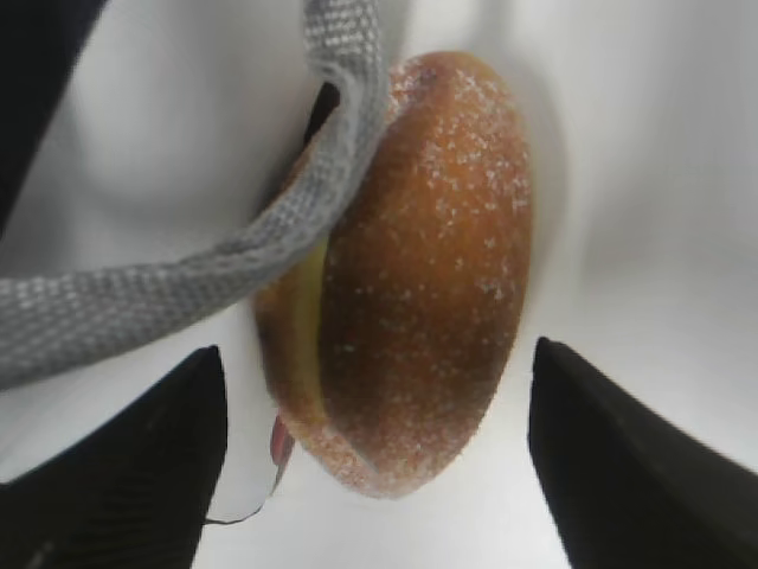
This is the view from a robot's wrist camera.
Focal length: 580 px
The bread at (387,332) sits 11 millimetres from the gripper's fingertips.
